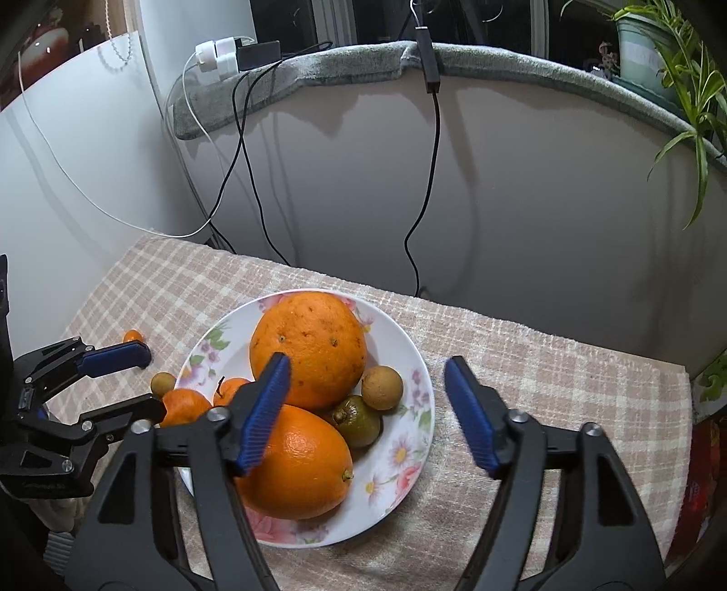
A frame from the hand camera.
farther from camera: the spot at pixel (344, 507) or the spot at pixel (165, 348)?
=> the spot at pixel (165, 348)
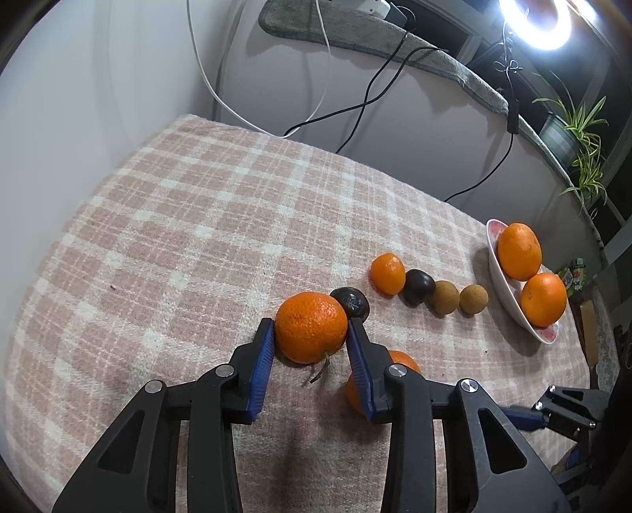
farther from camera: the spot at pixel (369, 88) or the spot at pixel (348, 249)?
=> the spot at pixel (369, 88)
